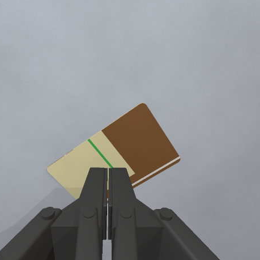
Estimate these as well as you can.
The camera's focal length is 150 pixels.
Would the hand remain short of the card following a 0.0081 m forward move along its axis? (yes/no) Yes
